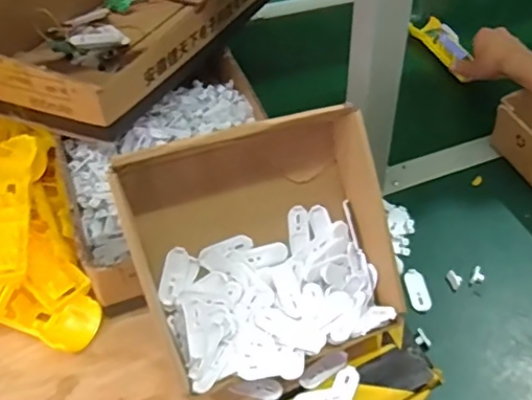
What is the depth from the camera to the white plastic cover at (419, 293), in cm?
61.5
